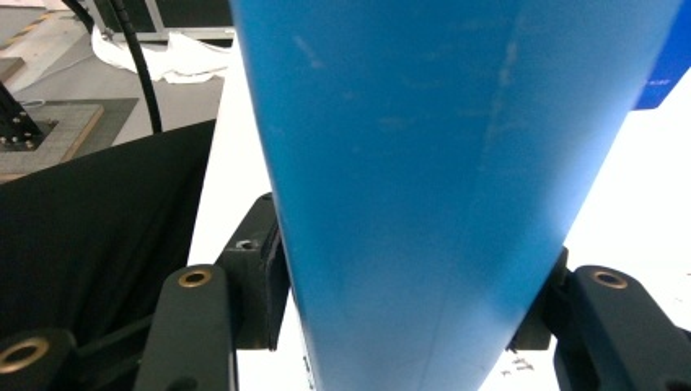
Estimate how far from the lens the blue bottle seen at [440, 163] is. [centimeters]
4.6 centimetres
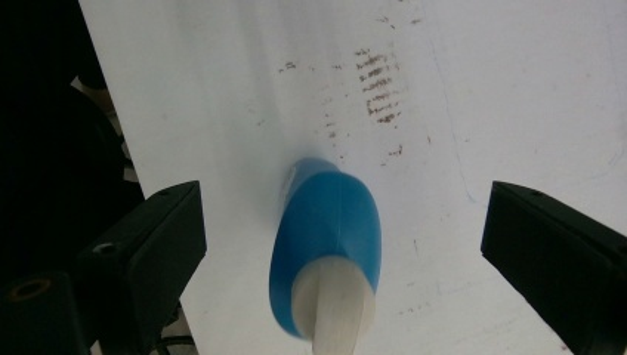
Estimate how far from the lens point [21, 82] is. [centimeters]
40.6 centimetres
